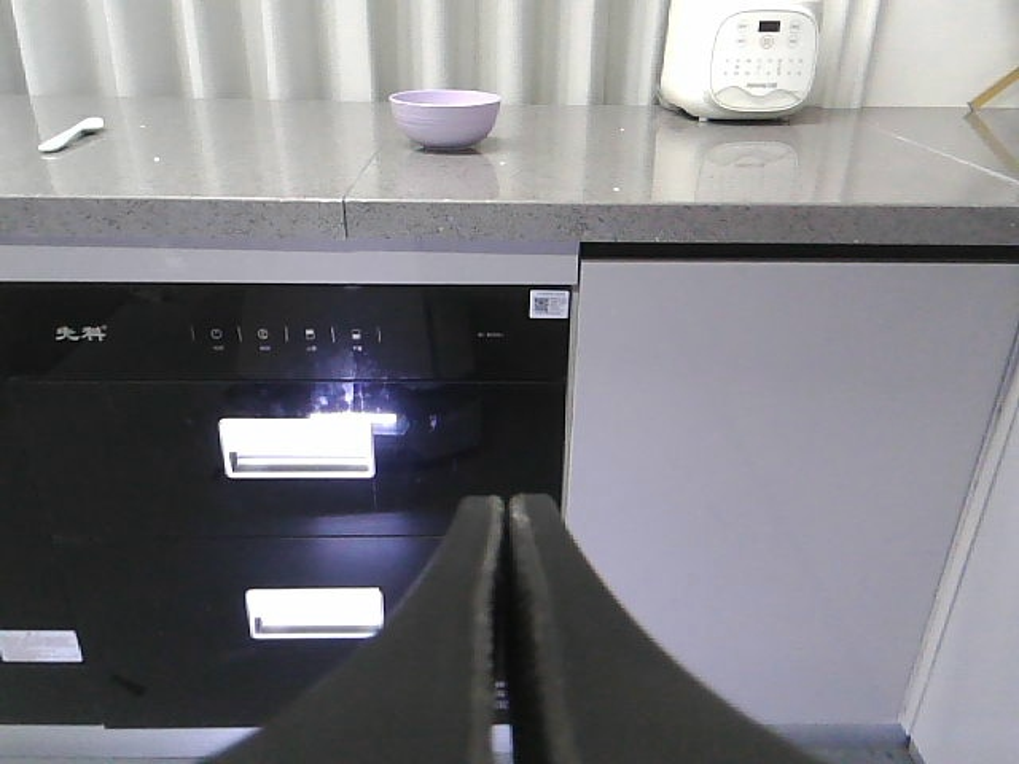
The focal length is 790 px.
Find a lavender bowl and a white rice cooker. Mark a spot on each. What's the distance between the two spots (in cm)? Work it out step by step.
Lavender bowl: pixel (445, 120), depth: about 90.4 cm
White rice cooker: pixel (742, 59), depth: about 109.6 cm
Gap across the image: about 41.8 cm
Depth gap = 109.6 - 90.4 = 19.2 cm
Distance = sqrt(gap across the image^2 + depth gap^2) = sqrt(41.8^2 + 19.2^2) = 46.0 cm
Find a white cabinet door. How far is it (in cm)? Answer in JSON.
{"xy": [779, 478], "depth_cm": 89.5}
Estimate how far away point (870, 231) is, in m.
0.759
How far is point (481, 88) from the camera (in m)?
1.349
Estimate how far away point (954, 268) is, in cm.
78.6
